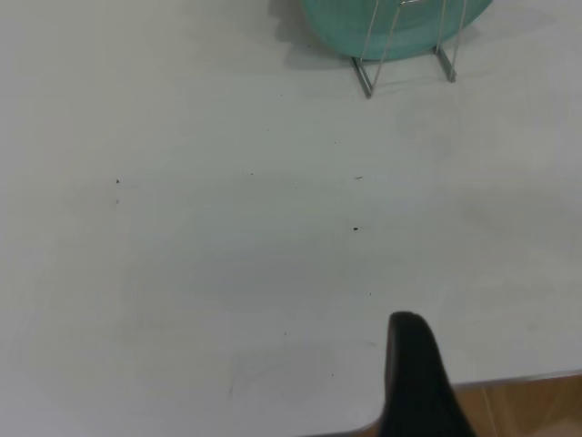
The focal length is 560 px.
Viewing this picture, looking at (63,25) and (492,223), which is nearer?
(492,223)

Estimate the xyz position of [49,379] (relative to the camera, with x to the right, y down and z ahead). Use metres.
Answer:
(-0.184, 0.115, 0.419)

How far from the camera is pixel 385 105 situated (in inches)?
21.13

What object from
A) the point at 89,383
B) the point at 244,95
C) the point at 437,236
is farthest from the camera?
the point at 244,95

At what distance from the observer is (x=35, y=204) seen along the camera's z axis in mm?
487

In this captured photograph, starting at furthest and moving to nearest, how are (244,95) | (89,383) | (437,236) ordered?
(244,95)
(437,236)
(89,383)

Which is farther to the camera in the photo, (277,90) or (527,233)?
(277,90)

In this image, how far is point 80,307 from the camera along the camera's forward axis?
44.3cm

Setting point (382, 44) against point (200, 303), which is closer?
point (200, 303)

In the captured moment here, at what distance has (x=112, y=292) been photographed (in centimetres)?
44.9

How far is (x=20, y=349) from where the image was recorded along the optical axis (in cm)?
42.9

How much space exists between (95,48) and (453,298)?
1.390 ft

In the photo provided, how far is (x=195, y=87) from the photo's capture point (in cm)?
54.7

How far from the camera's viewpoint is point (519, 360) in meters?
0.42

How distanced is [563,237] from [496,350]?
12.0cm

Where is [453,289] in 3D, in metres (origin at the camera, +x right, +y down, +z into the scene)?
(0.125, 0.052, 0.449)

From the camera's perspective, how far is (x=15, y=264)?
46.1 cm

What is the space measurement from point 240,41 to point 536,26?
0.31 metres

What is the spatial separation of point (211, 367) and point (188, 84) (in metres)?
0.28

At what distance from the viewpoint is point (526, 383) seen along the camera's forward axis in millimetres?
419

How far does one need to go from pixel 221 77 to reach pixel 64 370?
0.994 feet

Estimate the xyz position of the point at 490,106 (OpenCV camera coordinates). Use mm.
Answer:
(185, -114, 537)

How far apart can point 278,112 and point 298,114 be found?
0.063 feet
